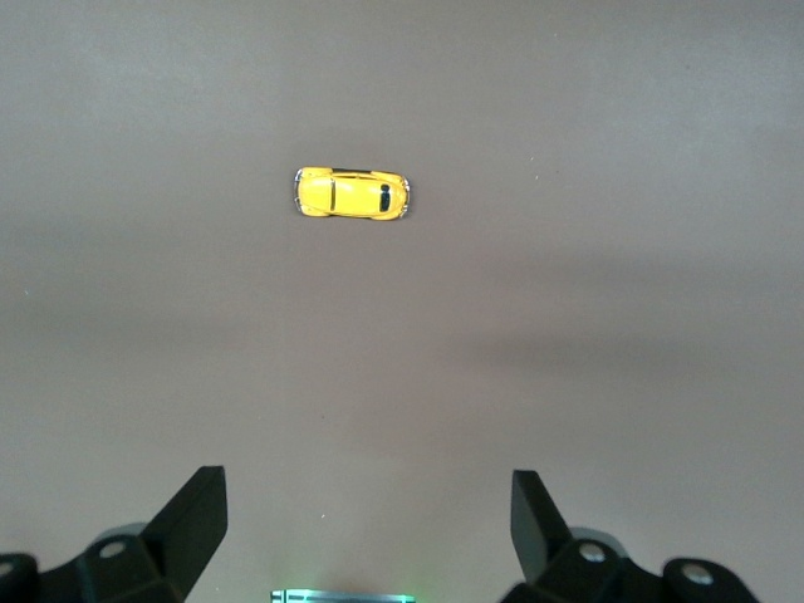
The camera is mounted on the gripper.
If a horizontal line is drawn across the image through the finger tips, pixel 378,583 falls below it.
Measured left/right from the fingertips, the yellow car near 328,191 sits 59 mm to the left.
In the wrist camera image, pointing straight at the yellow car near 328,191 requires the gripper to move up.
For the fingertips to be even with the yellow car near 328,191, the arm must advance 316 mm.
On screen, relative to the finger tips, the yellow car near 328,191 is higher.
